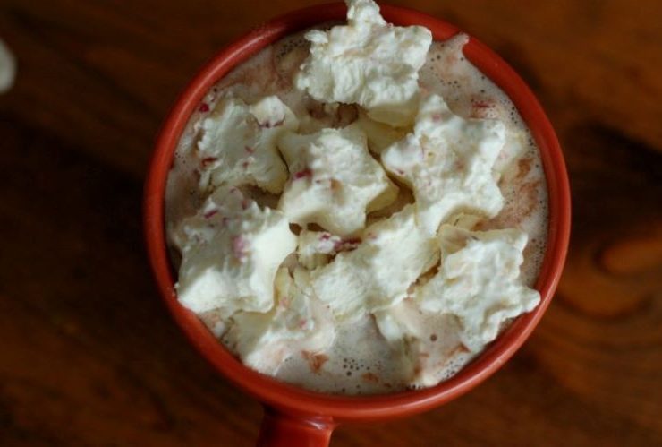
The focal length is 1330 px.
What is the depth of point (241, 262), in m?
0.281
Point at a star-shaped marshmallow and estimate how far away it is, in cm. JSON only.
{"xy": [447, 163], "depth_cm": 28.7}
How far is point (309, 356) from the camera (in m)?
0.296
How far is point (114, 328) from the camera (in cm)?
36.5
